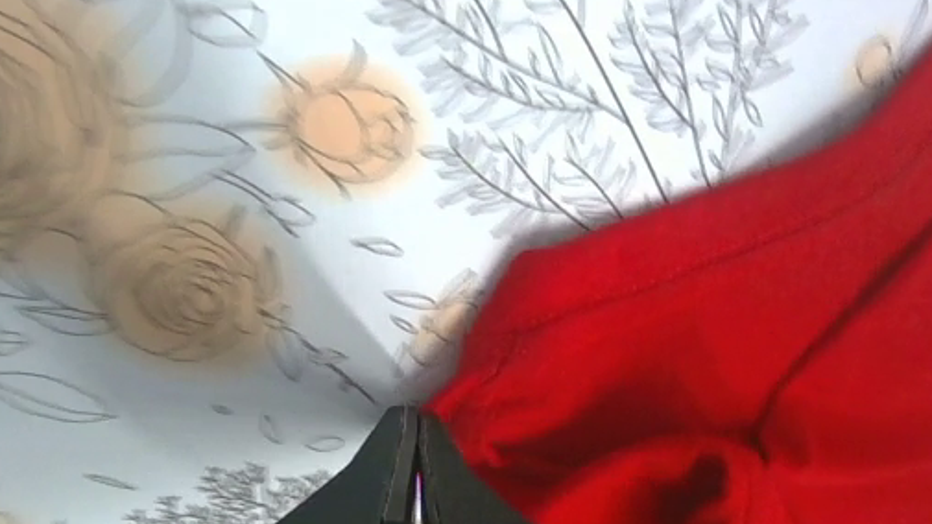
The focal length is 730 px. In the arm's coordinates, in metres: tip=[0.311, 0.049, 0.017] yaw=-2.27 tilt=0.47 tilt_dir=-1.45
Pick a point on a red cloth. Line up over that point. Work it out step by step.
Red cloth: pixel (809, 323)
Spot straight below the gripper: (405, 415)
Error right in the picture: about 0.097 m
Error up in the picture: about 0.009 m
Picture right, in the arm's axes = (cos(yaw), sin(yaw)) = (cos(-2.27), sin(-2.27)) = (-0.644, -0.765)
Picture up, in the arm's axes = (-sin(yaw), cos(yaw)) = (0.765, -0.644)
Move = error right * picture right + error up * picture up = 0.097 * (-0.644, -0.765) + 0.009 * (0.765, -0.644) = (-0.056, -0.080) m
New position = tip + move = (0.311, 0.049) + (-0.056, -0.080) = (0.255, -0.031) m
Distance to move = sqrt((-0.056)^2 + (-0.080)^2) = 0.098 m
Lined up already (within 0.02 m)? 0.098 >= 0.02, so no
